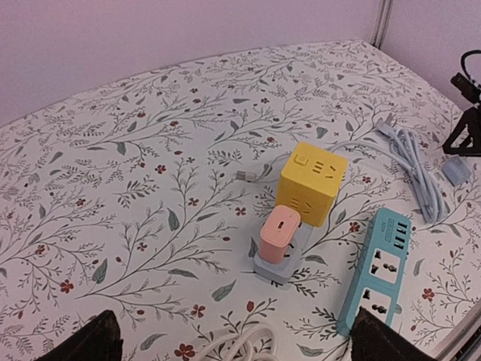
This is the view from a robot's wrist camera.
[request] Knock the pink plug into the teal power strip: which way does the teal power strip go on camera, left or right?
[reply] Right.
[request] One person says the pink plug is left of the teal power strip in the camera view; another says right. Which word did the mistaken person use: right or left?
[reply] Right.
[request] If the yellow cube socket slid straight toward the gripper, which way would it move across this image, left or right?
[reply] Left.
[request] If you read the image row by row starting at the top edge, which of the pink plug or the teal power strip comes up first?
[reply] The pink plug.
